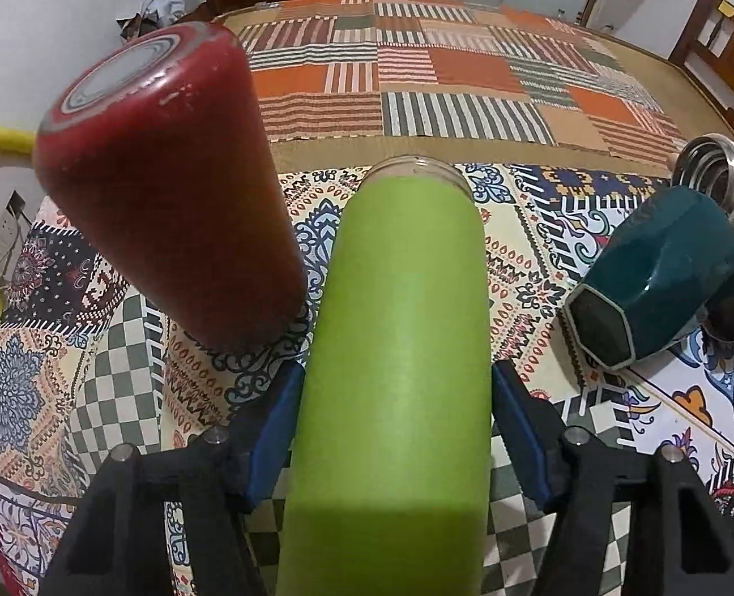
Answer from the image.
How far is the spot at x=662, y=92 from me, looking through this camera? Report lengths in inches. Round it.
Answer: 25 inches.
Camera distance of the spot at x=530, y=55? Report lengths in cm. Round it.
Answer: 62 centimeters from the camera.
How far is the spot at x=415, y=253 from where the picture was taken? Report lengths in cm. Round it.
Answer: The camera is 10 centimeters from the spot at x=415, y=253.
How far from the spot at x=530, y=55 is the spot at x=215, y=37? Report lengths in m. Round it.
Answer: The distance is about 0.89 meters.
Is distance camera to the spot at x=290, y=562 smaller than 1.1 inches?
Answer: No
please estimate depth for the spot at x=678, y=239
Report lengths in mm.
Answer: It's 102 millimeters away.
